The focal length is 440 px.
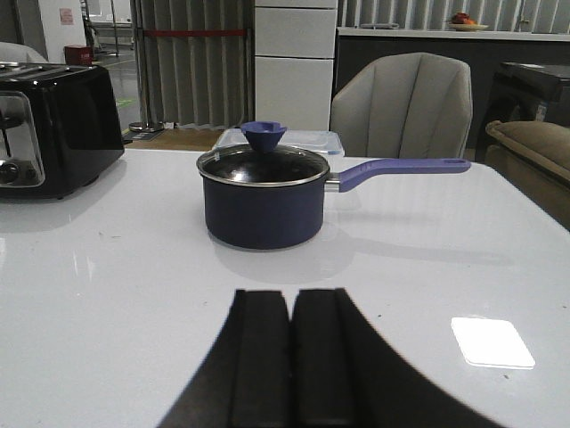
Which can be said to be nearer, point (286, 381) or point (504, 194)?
point (286, 381)

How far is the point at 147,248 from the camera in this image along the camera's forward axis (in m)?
0.539

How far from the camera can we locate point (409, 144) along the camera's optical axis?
1557 millimetres

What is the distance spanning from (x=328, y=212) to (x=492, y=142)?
122.2 centimetres

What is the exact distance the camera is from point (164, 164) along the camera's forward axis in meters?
0.830

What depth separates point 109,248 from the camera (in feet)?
1.761

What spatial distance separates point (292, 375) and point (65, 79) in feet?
2.243

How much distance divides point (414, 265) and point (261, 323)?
44.9 centimetres

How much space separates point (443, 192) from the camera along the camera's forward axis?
73.7 cm

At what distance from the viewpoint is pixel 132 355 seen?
37.2cm

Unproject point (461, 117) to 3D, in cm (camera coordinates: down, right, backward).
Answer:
(-26.5, 55.1, -135.4)

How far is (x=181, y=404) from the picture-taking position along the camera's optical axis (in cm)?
7.4

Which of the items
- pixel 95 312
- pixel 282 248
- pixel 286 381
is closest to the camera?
pixel 286 381

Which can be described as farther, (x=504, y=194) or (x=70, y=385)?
(x=504, y=194)

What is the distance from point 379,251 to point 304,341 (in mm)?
466

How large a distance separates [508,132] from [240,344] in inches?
64.31

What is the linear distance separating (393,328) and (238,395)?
1.179 feet

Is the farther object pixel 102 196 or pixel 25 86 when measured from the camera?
pixel 102 196

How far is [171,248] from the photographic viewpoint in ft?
1.772

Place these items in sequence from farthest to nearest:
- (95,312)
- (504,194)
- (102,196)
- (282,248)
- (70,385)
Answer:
(504,194), (102,196), (282,248), (95,312), (70,385)

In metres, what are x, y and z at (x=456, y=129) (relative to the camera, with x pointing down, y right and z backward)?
(-0.229, 0.540, -1.366)

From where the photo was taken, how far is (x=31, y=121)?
60.6cm

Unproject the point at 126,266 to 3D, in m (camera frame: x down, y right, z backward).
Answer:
(0.071, -0.177, -0.499)
